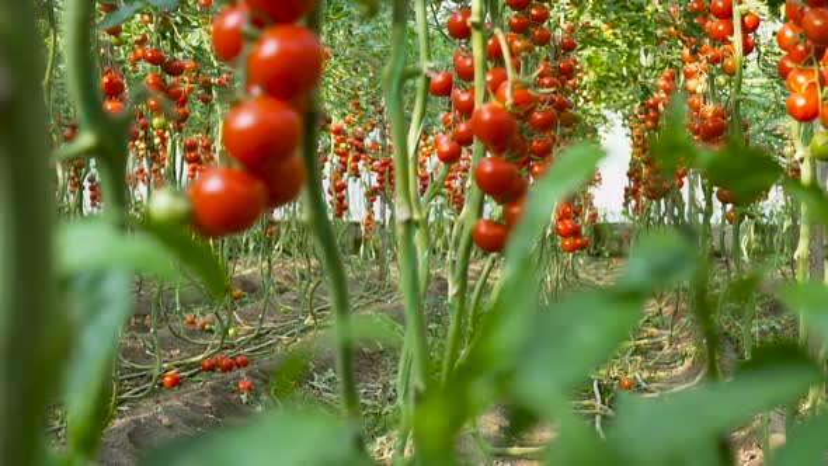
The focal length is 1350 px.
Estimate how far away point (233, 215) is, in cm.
80.8
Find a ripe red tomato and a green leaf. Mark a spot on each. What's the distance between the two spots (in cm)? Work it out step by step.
Ripe red tomato: at (261, 132), depth ≈ 79.0 cm
Green leaf: at (93, 353), depth ≈ 65.6 cm
Difference in the image plane ≈ 13.4 cm
Depth difference = 79.0 - 65.6 = 13.4 cm
Straight-line distance = √(difference in the image plane² + depth difference²) = √(13.4² + 13.4²) = 19.0 cm
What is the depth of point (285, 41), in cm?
79.1
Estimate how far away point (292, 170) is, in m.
0.845
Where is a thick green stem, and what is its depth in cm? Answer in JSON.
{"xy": [329, 260], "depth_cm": 82.8}
